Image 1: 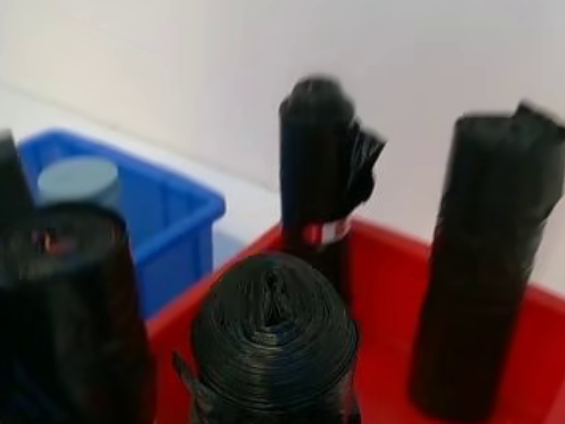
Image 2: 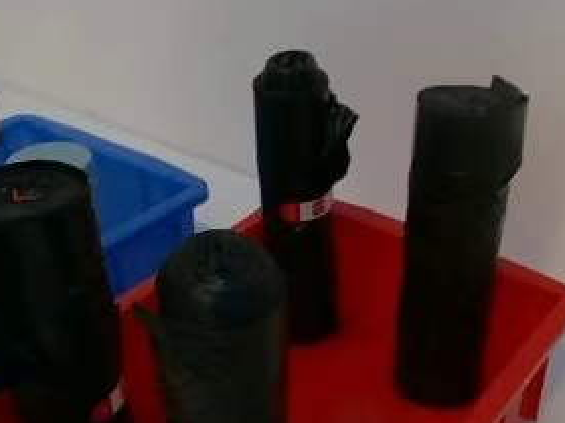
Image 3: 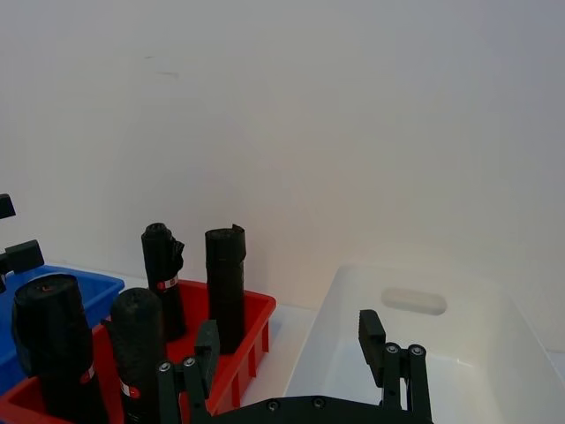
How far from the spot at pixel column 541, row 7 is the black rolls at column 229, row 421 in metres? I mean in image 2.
0.300 m.

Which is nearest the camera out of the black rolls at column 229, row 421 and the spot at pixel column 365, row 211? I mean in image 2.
The black rolls at column 229, row 421.

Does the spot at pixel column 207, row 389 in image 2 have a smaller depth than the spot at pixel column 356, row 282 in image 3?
Yes.

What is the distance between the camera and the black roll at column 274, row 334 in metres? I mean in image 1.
0.133 m.

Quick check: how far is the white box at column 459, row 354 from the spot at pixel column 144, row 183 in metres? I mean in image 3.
0.527 m.

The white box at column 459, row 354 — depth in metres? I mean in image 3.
0.435 m.

